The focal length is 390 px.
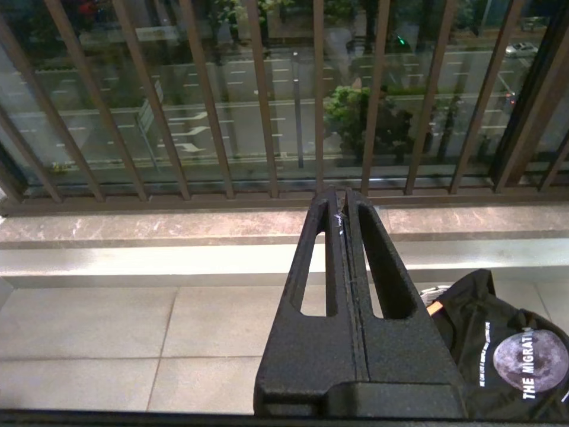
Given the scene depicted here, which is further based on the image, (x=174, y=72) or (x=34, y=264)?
(x=34, y=264)

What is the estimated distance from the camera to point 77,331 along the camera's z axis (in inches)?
48.74

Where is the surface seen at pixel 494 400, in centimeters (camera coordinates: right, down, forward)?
(39.2, 34.8, 69.9)

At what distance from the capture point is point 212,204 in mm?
1128

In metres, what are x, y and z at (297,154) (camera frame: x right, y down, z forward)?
(0.036, -0.158, 1.038)

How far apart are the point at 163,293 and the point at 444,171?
3.132 feet

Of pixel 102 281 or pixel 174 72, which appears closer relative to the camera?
pixel 174 72

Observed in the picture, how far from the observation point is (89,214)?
1179mm

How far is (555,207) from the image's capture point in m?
1.071

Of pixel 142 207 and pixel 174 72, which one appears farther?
pixel 142 207

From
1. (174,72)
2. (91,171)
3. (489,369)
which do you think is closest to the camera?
(489,369)

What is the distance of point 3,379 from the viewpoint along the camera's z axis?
3.797 feet

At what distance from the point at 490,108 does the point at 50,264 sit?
1357mm

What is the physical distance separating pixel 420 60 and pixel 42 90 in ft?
2.787

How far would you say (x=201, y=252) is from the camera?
3.920 feet

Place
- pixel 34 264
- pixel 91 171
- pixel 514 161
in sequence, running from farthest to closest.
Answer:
pixel 34 264 → pixel 91 171 → pixel 514 161

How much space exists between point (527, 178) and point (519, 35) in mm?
446

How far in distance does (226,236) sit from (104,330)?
514 millimetres

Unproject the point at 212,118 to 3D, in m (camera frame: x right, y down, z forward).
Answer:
(-0.170, -0.225, 0.939)

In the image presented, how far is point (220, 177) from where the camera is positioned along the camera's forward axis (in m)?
1.109

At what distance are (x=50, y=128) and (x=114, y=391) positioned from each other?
2.392ft

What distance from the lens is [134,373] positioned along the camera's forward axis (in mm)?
1139

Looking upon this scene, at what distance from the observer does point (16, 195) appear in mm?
1175
